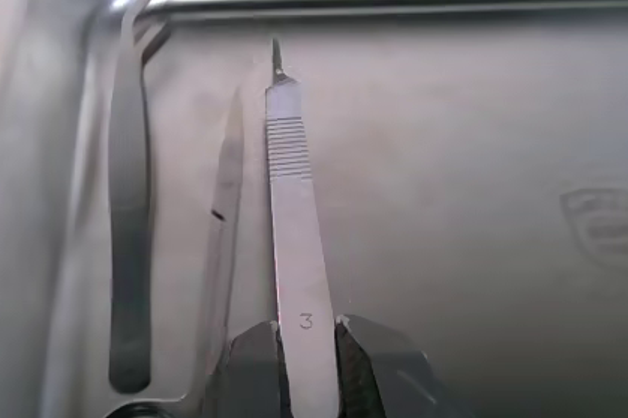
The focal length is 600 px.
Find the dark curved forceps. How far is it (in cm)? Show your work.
Position in the image: (128, 220)
Opposite edges: (108, 182), (151, 184)
Apparent size = √((151 − 108)² + (184 − 182)²) = 43 px
Real size ≈ 1.0 cm
Distance from the camera = focal length × real size / apparent size = 600 × 1.0 / 43 = 14.0 cm
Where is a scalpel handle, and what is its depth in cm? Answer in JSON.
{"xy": [293, 241], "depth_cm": 10.8}
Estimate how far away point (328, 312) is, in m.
0.10
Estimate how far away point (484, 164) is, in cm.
14.3
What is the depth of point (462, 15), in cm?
16.9
